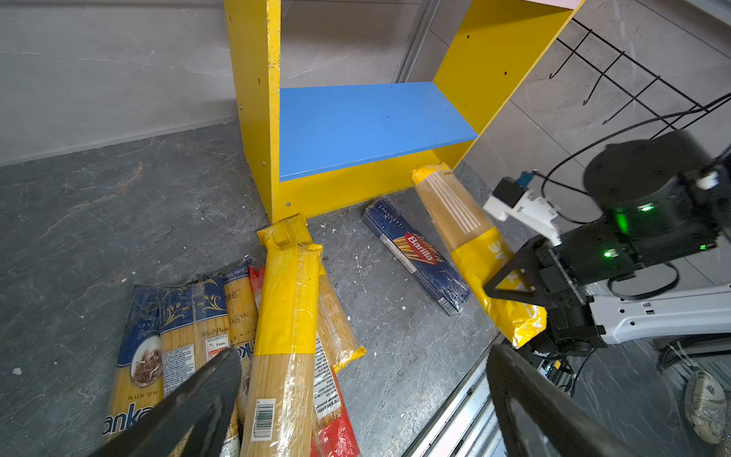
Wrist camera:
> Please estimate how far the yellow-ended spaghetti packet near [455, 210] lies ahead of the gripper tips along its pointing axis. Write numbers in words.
twenty-nine centimetres
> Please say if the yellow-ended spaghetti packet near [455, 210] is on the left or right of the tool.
right
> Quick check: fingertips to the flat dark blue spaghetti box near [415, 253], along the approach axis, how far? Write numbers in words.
thirty-seven centimetres
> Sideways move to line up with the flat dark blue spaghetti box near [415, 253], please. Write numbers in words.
right: eleven centimetres
